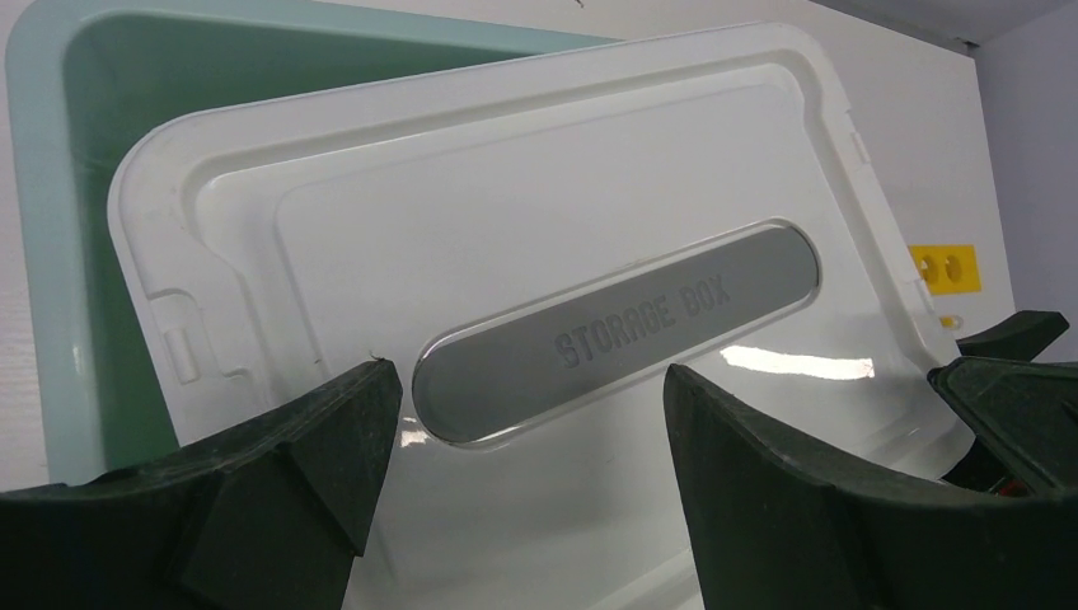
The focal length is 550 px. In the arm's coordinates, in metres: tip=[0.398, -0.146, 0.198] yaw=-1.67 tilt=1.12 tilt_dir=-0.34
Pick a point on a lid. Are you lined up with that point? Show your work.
Lid: at (540, 225)
Spot straight below the gripper: (494, 377)
Gap right in the image: about 0.015 m
Gap up in the image: about 0.052 m
Image right, in the arm's axes = (cos(yaw), sin(yaw)) = (cos(-1.67), sin(-1.67)) = (-0.099, -0.995)
Image up, in the arm's axes = (-sin(yaw), cos(yaw)) = (0.995, -0.099)
Move = gap right * image right + gap up * image up = 0.015 * (-0.099, -0.995) + 0.052 * (0.995, -0.099) = (0.050, -0.020) m
Goal = tip + move = (0.398, -0.146) + (0.050, -0.020) = (0.448, -0.166) m
Distance to move = sqrt(0.050^2 + (-0.020)^2) = 0.054 m
Lined up (within 0.02 m)? 0.054 >= 0.02, so no
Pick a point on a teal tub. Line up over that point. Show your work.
Teal tub: at (121, 64)
Spot straight below the gripper: (494, 377)
Gap right in the image: about -0.113 m
Gap up in the image: about 0.093 m
Image right, in the arm's axes = (cos(yaw), sin(yaw)) = (cos(-1.67), sin(-1.67)) = (-0.099, -0.995)
Image up, in the arm's axes = (-sin(yaw), cos(yaw)) = (0.995, -0.099)
Move = gap right * image right + gap up * image up = -0.113 * (-0.099, -0.995) + 0.093 * (0.995, -0.099) = (0.104, 0.103) m
Goal = tip + move = (0.398, -0.146) + (0.104, 0.103) = (0.502, -0.043) m
Distance to move = sqrt(0.104^2 + 0.103^2) = 0.146 m
Lined up already (within 0.02 m)? 0.146 >= 0.02, so no
